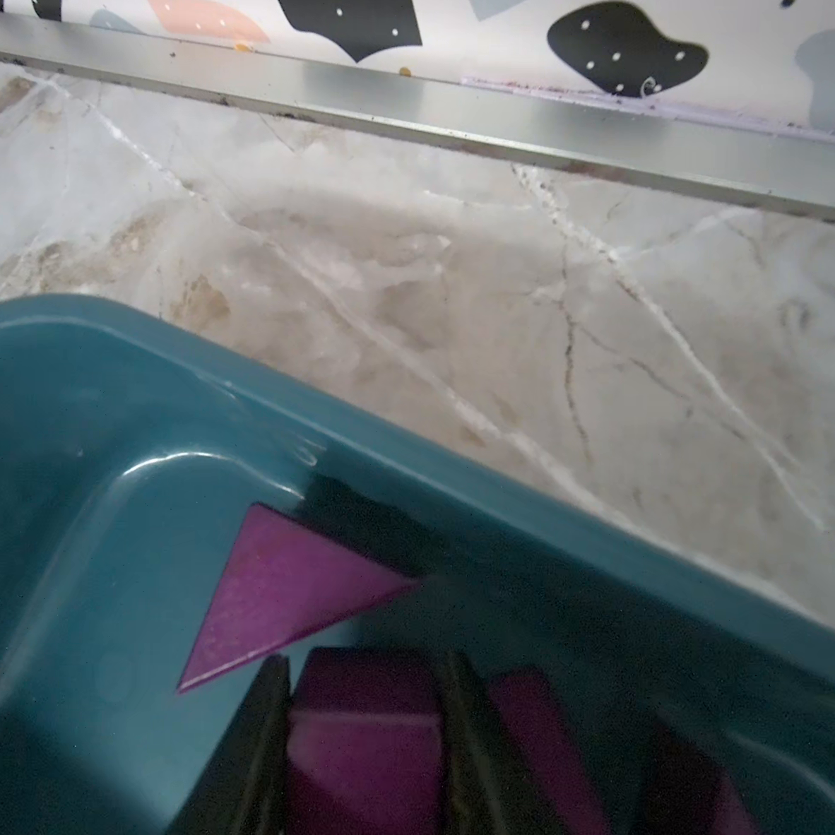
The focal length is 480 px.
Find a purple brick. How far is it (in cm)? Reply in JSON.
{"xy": [364, 744], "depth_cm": 7.6}
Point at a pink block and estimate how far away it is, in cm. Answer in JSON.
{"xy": [298, 583], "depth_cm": 10.2}
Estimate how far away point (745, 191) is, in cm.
15.8
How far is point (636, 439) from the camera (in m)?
0.13
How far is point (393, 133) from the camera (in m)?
0.19
